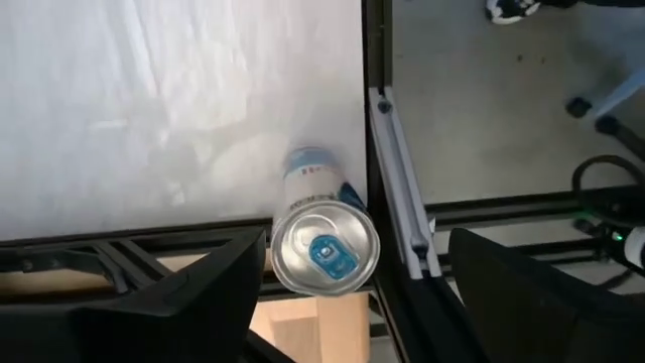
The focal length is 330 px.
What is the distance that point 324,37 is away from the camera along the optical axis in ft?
0.824

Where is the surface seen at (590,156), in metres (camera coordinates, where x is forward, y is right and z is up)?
(1.179, 0.967, 0.102)

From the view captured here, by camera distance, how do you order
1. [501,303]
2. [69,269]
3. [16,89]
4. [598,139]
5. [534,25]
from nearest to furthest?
1. [501,303]
2. [16,89]
3. [69,269]
4. [534,25]
5. [598,139]

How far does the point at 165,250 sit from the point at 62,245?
8.5 centimetres

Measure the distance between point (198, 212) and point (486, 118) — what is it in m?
1.079

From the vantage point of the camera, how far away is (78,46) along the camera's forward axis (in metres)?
0.238

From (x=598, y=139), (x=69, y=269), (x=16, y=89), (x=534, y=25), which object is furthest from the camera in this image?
(x=598, y=139)

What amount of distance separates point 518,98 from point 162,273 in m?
1.205

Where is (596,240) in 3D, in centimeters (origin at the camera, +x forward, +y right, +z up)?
(30.6, 25.7, -5.3)

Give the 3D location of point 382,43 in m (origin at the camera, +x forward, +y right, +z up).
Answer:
(0.252, 0.044, 0.109)

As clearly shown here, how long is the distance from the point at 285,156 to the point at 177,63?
0.109 meters

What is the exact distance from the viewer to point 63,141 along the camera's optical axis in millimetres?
260

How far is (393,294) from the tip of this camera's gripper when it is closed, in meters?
0.096

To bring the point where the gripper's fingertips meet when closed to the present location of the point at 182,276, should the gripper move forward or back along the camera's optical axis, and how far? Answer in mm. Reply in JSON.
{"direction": "back", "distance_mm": 37}

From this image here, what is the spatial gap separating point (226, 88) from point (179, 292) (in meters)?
0.221

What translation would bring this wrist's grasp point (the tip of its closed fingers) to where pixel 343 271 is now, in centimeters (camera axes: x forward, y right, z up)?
(4.4, -0.2, -2.2)

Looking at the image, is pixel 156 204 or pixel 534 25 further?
pixel 534 25

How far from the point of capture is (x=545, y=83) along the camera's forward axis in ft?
3.536

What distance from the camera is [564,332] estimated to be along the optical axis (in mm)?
59

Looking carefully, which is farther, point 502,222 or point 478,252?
point 502,222

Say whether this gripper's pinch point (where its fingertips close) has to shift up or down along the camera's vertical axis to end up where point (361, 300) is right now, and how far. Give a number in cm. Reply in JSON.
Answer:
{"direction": "down", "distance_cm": 9.5}

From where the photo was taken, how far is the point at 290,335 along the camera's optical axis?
334mm

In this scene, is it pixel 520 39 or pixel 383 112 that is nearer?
pixel 383 112

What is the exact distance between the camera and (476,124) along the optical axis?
1109mm

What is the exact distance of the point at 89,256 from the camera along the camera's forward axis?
25.4cm

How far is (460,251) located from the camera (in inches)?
3.82

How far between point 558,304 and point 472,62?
114.8cm
